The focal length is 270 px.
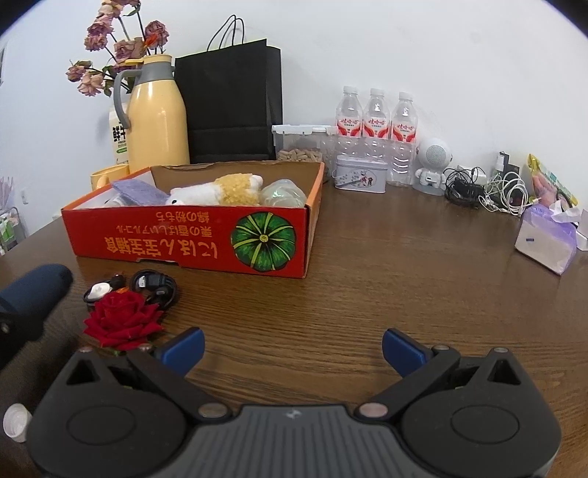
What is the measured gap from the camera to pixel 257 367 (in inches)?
6.72

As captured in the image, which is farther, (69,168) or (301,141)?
(69,168)

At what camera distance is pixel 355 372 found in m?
0.17

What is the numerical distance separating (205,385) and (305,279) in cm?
13.9

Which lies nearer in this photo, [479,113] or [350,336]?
[350,336]

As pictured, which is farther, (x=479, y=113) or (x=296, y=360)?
(x=479, y=113)

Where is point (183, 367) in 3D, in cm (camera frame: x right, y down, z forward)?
(-4.7, 4.4, 10.5)

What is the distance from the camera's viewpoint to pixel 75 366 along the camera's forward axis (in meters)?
0.06

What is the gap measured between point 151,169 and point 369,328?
47.6 centimetres

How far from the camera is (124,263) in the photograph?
28.3 cm

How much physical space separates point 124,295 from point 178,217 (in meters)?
0.09

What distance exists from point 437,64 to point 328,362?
2.258ft

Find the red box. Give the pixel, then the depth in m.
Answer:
(183, 242), 0.255 m

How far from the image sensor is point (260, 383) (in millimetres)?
160

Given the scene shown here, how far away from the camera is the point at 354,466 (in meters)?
0.04

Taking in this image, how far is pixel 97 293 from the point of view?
216 mm

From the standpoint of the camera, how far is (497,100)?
1.461 ft

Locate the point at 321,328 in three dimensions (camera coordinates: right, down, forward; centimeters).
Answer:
(2.0, 4.8, 20.4)
